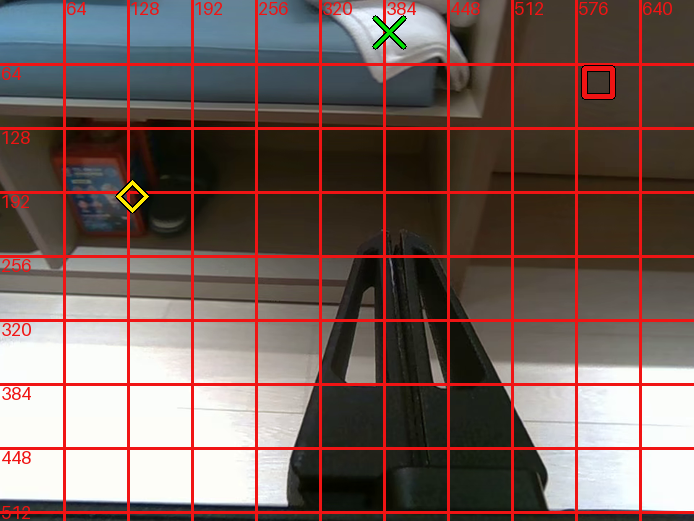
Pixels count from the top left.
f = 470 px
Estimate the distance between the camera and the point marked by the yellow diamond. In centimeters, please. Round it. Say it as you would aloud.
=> Ninety-seven centimetres.
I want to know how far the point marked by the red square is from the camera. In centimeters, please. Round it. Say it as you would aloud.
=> One hundred eighteen centimetres.
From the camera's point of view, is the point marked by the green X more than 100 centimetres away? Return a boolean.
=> False
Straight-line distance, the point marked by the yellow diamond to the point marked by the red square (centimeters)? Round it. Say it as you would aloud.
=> One hundred fourteen centimetres.
